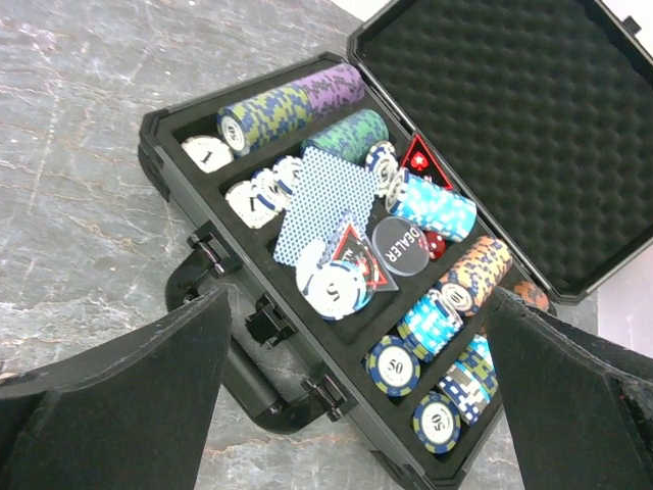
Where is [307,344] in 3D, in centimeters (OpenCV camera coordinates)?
(-1.2, 6.6, 29.3)

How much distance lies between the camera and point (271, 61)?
455 millimetres

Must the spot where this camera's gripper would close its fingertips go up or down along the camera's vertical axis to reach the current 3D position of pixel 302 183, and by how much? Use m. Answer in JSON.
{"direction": "up", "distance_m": 0.062}

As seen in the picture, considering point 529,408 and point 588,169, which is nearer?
point 529,408

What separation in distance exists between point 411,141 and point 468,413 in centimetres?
23.2

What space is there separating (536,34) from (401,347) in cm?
32.8

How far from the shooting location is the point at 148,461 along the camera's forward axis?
0.312 feet

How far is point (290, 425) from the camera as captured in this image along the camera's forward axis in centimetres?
29.7

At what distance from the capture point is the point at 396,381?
30.0 cm

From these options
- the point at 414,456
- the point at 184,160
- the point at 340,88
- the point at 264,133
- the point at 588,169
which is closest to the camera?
the point at 414,456

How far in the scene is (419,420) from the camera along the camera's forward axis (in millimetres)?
300

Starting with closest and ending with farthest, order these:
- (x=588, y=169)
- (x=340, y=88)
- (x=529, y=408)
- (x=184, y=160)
(x=529, y=408)
(x=184, y=160)
(x=340, y=88)
(x=588, y=169)

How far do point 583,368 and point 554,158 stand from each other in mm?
386

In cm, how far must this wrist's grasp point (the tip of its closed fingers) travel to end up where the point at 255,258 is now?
16.0

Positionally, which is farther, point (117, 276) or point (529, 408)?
point (117, 276)

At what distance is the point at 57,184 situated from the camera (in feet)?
1.096

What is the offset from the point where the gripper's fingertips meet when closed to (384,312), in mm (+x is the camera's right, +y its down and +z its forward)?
(32, 32, 171)

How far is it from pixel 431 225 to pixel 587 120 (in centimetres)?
19.9

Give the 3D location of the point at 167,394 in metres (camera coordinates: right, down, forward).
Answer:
(-0.036, 0.034, 0.103)

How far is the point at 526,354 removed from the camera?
10.8cm

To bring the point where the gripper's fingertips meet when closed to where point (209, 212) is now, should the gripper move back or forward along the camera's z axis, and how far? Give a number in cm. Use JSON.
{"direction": "forward", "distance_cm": 15.3}

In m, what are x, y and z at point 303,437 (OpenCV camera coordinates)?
(-0.016, 0.139, 0.321)

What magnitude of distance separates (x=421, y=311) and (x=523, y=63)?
0.269 meters

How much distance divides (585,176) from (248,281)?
329 millimetres

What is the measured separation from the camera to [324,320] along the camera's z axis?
1.012ft

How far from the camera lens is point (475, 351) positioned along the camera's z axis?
12.95 inches

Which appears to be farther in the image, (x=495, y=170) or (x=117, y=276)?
(x=495, y=170)
